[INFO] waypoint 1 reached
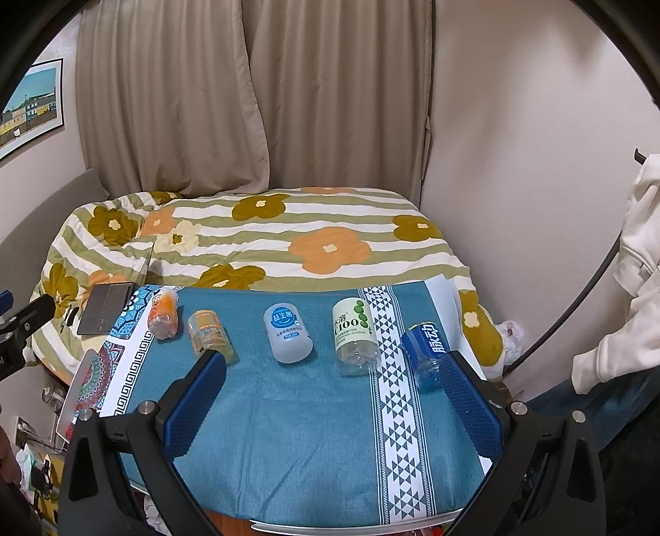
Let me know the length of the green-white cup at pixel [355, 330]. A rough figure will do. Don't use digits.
Twelve centimetres.
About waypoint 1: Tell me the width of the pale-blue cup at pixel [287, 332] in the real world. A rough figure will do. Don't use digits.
Six centimetres.
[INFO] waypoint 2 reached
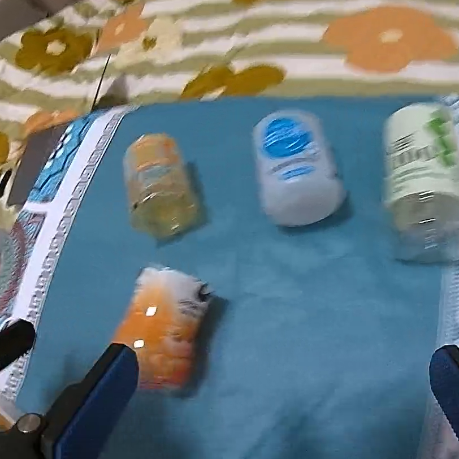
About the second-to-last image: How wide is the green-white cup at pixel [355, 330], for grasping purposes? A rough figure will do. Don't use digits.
Six centimetres.
